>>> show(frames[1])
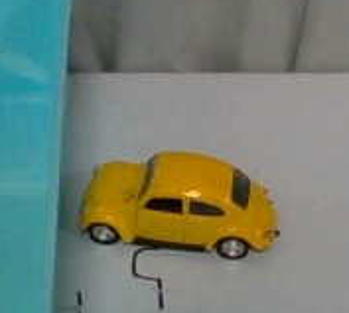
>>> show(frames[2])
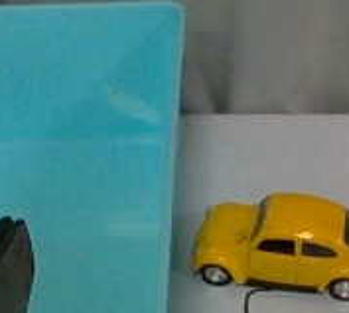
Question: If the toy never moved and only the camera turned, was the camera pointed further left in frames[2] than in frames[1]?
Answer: yes

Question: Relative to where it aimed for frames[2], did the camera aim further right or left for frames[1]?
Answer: right

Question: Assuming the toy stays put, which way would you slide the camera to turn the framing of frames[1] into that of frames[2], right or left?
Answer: left

